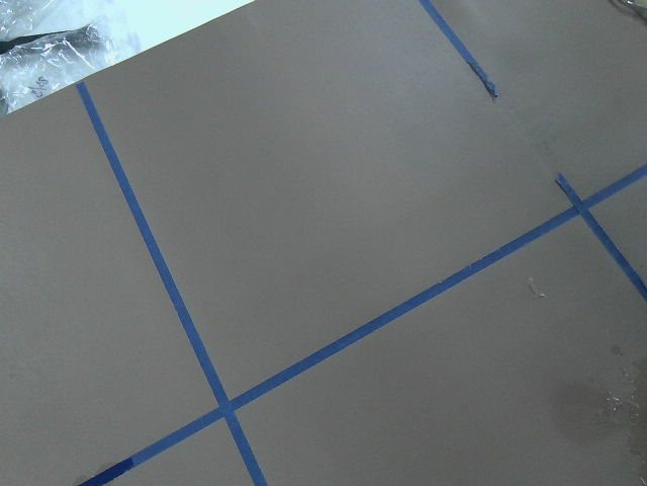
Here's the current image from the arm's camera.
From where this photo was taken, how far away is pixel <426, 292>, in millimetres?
459 millimetres
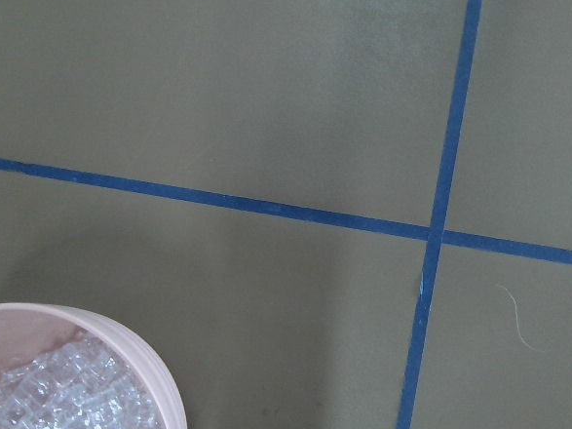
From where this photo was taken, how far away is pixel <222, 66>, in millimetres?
360 millimetres
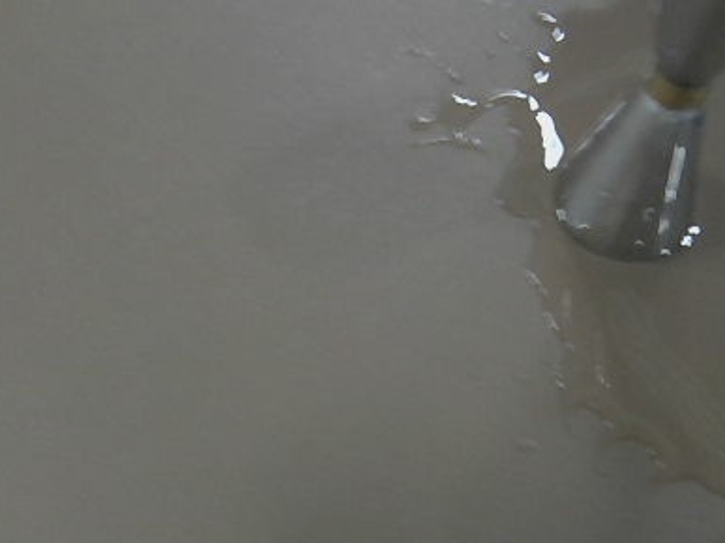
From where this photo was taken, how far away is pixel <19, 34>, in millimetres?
295 millimetres
